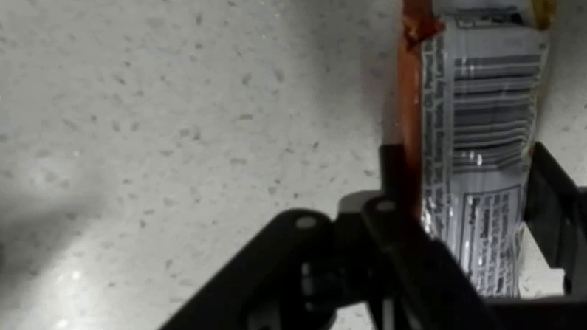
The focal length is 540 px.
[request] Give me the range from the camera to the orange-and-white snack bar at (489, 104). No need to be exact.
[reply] 14 cm
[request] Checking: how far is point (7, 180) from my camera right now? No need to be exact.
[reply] 16 cm
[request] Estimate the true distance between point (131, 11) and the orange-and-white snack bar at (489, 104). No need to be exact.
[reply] 10 cm
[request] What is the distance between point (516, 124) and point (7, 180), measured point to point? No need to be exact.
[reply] 14 cm
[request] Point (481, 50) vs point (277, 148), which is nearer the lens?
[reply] point (481, 50)
